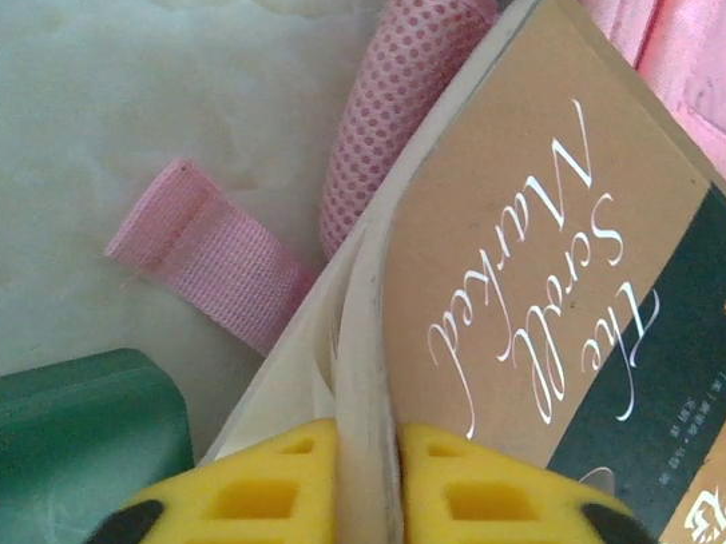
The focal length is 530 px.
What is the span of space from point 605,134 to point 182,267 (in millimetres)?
100

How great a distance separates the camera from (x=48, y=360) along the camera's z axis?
11.3 centimetres

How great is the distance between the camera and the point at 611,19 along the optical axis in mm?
120

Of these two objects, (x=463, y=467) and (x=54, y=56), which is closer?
(x=463, y=467)

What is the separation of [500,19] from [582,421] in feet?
0.294

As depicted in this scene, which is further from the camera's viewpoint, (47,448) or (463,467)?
(47,448)

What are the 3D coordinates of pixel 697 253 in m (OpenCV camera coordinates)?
(0.082, -0.005, 0.127)

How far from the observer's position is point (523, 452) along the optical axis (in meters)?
0.113

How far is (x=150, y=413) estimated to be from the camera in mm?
106

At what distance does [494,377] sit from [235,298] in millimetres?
65

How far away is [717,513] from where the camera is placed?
141 mm

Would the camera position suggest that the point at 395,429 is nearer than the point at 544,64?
Yes

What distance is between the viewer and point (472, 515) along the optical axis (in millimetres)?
72

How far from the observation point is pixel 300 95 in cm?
13.5

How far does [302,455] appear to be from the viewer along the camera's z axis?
0.254ft

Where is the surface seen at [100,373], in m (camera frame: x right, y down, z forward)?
(-0.052, 0.020, 0.104)

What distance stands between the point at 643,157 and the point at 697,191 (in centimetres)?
2.0

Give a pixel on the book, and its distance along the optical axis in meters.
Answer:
[551, 280], 0.112 meters
